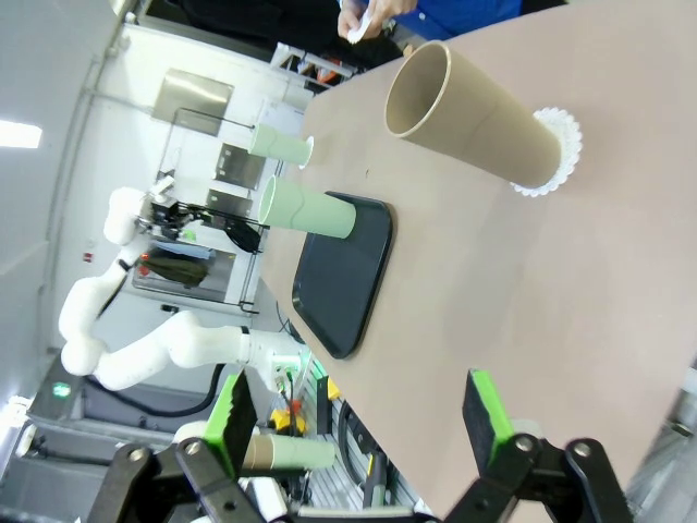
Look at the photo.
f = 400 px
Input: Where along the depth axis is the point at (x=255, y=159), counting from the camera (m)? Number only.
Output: 4.233
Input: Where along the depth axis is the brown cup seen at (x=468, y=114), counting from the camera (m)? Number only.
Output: 0.272
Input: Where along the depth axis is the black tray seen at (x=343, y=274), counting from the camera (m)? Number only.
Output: 0.692
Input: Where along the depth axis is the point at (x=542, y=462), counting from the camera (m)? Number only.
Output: 0.089
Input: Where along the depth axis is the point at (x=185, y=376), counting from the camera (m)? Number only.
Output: 4.330
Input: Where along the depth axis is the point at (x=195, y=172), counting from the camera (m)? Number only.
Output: 3.975
